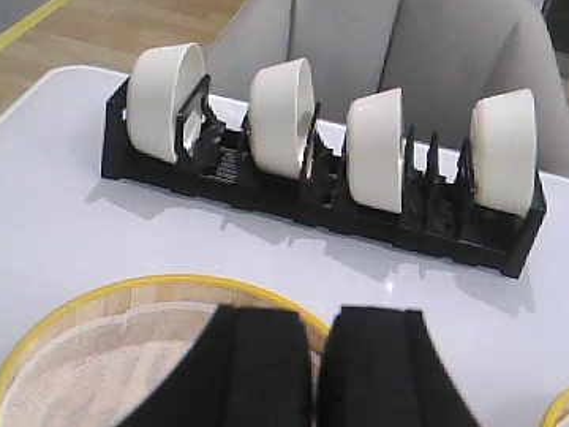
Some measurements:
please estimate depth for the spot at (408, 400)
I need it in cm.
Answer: 9.3
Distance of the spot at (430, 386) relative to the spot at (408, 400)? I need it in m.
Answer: 0.005
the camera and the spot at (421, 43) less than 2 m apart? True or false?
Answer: True.
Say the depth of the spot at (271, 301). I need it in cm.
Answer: 53.4
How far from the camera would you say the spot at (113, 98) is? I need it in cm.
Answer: 70.2
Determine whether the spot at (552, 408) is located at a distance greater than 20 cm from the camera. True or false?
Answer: True.
